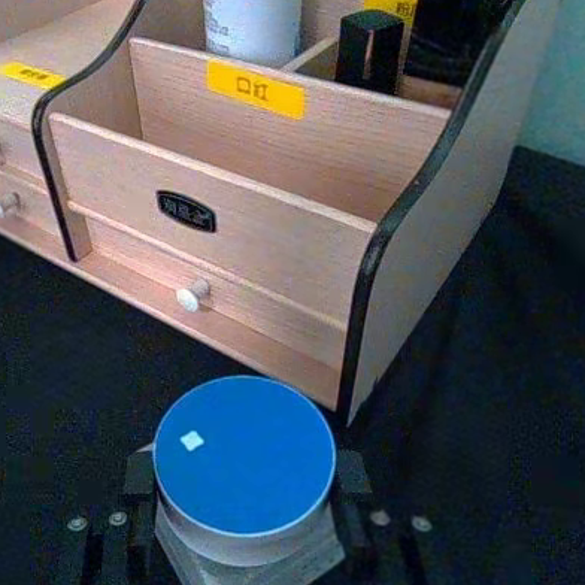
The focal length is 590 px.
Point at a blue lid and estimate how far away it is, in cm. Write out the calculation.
Pixel: (245, 454)
Edges: (154, 456), (335, 456)
Apparent span = 335 - 154 = 181 px
Physical span ≈ 4.5 cm
Distance = focal length × physical span / apparent span = 590 × 4.5 / 181 = 14.7 cm
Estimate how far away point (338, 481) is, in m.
0.147
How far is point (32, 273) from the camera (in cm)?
32.1
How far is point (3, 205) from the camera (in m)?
0.328
